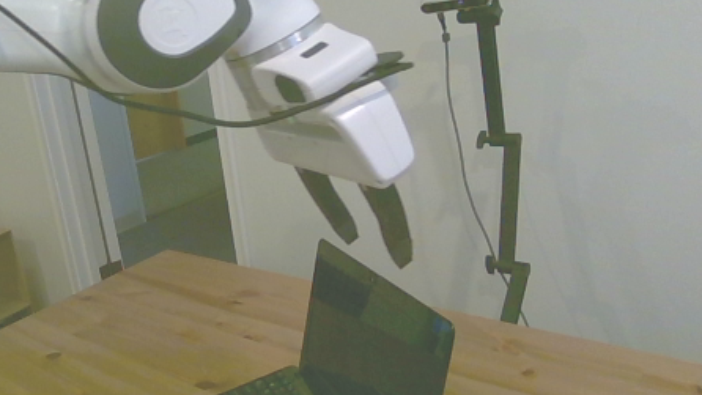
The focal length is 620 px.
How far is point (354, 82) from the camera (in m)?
0.457
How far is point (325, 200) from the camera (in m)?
0.602
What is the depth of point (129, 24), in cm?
40.9
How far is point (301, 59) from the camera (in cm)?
46.4
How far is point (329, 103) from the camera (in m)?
0.448
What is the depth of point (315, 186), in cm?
59.6
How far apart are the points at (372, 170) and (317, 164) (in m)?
0.090
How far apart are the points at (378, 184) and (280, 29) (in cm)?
14.5
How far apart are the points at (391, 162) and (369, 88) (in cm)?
5.6
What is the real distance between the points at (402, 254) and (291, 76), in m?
0.192
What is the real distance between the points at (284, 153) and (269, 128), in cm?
2.8
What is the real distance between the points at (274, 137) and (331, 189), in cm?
7.5
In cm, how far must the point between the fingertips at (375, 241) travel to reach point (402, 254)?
4.8
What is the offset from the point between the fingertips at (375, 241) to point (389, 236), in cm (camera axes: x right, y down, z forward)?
0.1, -1.0, -5.9
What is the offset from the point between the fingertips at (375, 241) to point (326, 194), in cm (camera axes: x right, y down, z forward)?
-4.4, -4.4, 1.7
